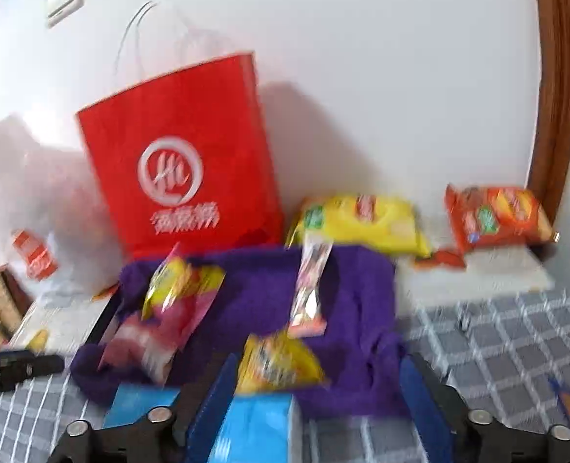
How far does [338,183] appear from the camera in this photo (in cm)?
44.8

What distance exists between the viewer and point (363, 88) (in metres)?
0.368

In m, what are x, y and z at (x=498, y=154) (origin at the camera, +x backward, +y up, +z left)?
(-0.396, 0.143, -0.344)

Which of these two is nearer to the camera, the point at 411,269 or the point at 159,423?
the point at 159,423

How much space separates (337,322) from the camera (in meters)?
0.291

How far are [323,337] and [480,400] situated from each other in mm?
164

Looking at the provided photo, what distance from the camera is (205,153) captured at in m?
0.318

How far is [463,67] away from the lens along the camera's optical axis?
328 millimetres

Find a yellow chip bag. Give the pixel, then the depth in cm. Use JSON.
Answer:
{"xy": [357, 222], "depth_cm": 38.5}

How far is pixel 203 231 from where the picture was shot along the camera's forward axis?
0.374 meters

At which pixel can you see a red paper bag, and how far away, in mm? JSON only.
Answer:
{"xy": [182, 166], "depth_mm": 328}

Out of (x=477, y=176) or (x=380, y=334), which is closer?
(x=380, y=334)

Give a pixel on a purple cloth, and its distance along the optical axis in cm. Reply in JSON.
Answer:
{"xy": [352, 288], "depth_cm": 32.1}

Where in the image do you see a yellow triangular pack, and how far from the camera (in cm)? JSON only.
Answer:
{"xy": [277, 361], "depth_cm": 21.3}

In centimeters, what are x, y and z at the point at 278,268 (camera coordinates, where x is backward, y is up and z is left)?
(-36.8, -4.5, 0.8)

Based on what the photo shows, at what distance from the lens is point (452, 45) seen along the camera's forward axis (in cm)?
31.3

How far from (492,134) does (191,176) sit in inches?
17.40

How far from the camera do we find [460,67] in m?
0.330

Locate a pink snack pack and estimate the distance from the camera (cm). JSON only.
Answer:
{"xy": [143, 337], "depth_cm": 25.4}

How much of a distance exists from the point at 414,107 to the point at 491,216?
0.638 feet

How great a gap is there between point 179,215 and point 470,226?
15.47 inches

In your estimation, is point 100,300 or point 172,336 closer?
point 172,336

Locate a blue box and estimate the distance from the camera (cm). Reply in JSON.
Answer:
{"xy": [245, 449], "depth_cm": 14.8}
